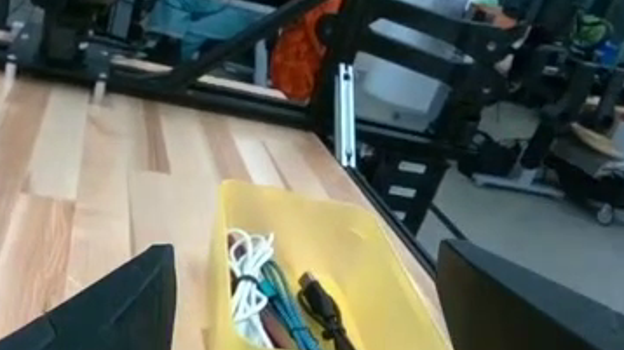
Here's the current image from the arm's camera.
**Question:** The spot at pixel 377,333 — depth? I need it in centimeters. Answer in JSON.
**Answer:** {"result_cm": 39.6}

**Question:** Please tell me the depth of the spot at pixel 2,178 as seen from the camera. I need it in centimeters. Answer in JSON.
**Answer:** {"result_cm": 44.5}

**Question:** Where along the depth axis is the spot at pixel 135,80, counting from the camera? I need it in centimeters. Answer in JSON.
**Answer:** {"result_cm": 72.7}

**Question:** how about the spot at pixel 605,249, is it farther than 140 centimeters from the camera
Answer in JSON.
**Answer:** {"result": true}

